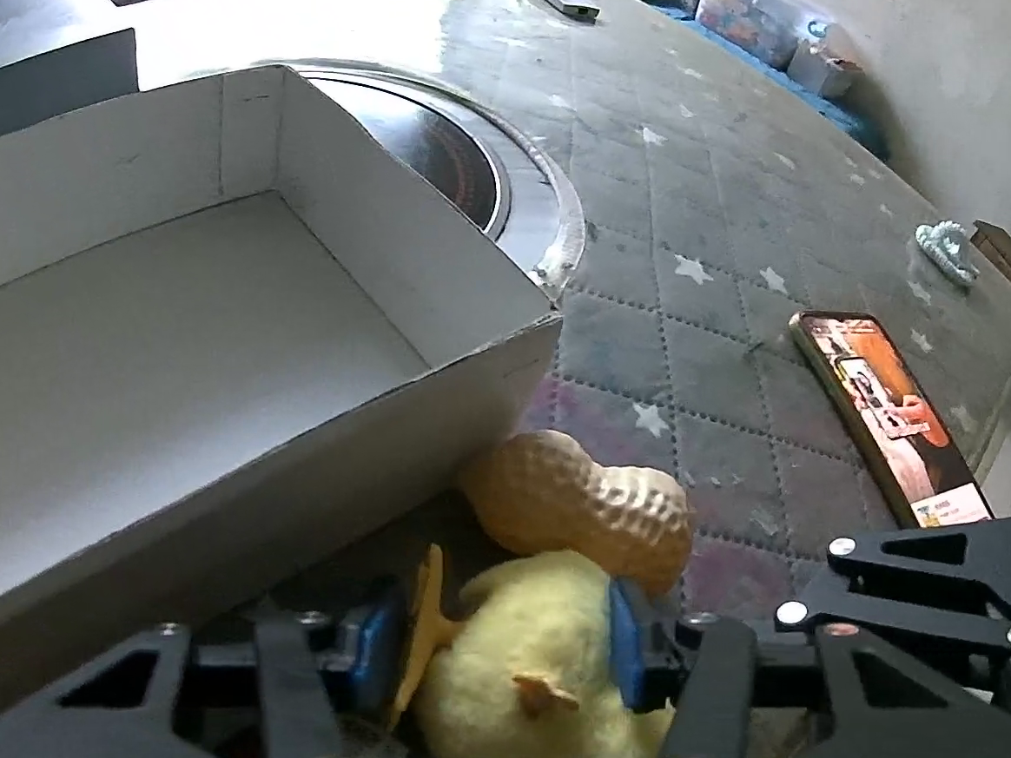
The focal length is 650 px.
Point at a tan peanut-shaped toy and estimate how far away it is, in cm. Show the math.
Position in the image: (538, 492)
Edge pixels: (464, 471), (690, 538)
Size in pixels = √((690 − 464)² + (538 − 471)²) = 236 px
Actual size ≈ 7.2 cm
Depth = focal length × actual size ÷ size in pixels = 650 × 7.2 ÷ 236 = 19.8 cm
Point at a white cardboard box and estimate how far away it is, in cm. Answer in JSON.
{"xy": [134, 355], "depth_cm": 21.2}
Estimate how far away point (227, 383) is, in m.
0.216
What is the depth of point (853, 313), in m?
0.362
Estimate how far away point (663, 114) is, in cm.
46.5
